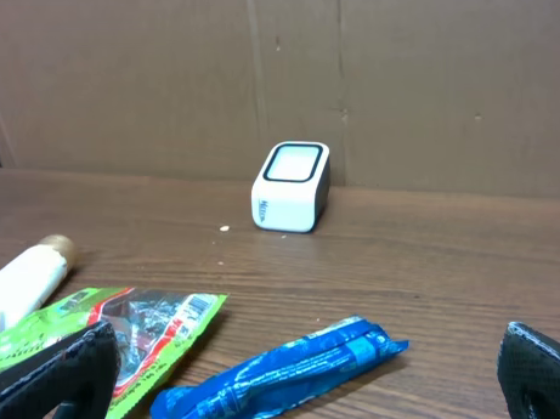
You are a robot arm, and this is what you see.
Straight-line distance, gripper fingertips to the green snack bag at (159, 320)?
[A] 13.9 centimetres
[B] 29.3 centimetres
[B] 29.3 centimetres
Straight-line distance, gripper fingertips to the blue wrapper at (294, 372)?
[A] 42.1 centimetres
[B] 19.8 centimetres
[B] 19.8 centimetres
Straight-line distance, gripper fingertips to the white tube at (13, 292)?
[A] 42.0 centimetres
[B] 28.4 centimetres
[A] 42.0 centimetres
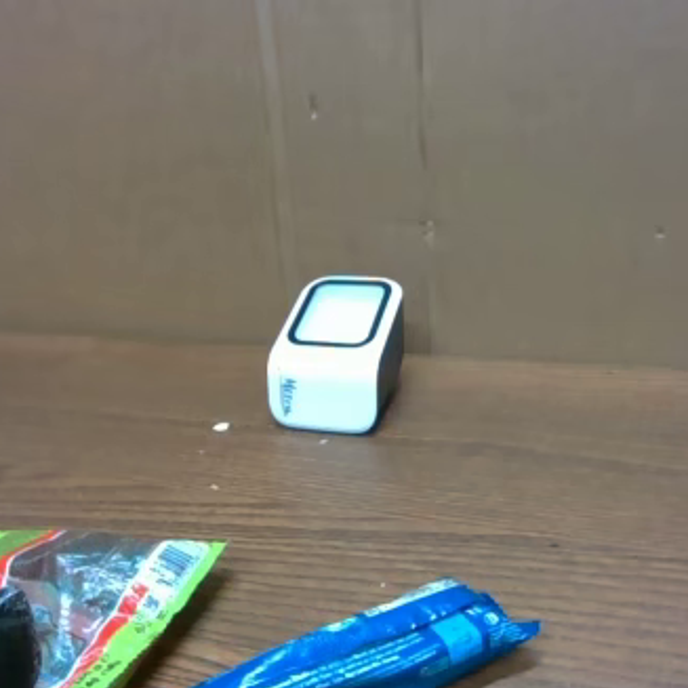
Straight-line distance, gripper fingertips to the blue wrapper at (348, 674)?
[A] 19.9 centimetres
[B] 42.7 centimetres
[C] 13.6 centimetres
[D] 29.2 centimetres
[A] 19.9 centimetres
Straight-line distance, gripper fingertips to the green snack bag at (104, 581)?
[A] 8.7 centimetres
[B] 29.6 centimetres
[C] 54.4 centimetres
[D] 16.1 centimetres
[B] 29.6 centimetres
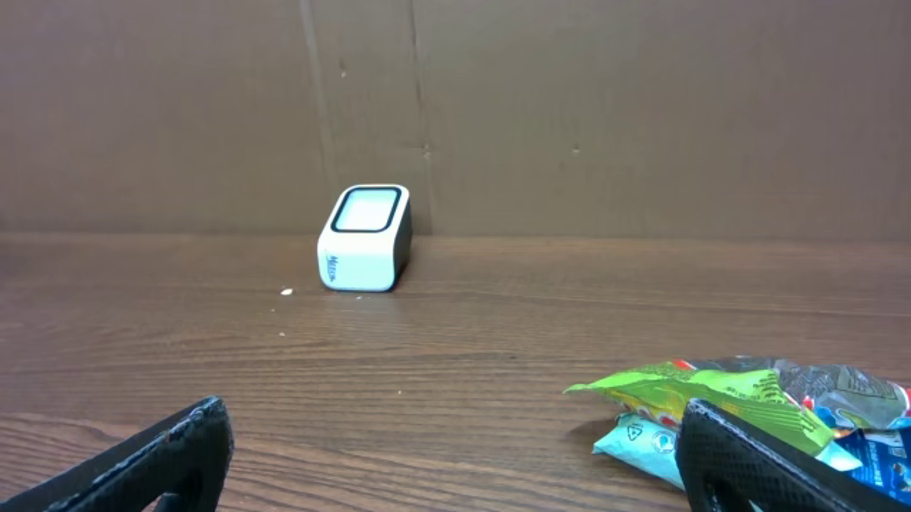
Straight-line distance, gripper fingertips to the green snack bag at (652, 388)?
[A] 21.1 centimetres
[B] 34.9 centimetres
[A] 21.1 centimetres
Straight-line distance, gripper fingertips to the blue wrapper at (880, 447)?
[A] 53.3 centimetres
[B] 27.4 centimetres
[B] 27.4 centimetres
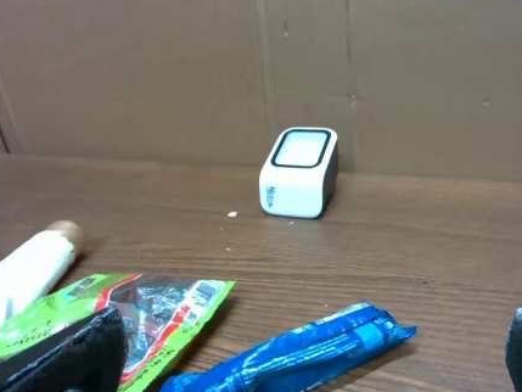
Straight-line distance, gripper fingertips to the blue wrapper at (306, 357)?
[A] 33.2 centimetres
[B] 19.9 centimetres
[B] 19.9 centimetres
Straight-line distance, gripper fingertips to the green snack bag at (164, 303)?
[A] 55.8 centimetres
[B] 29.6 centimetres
[B] 29.6 centimetres
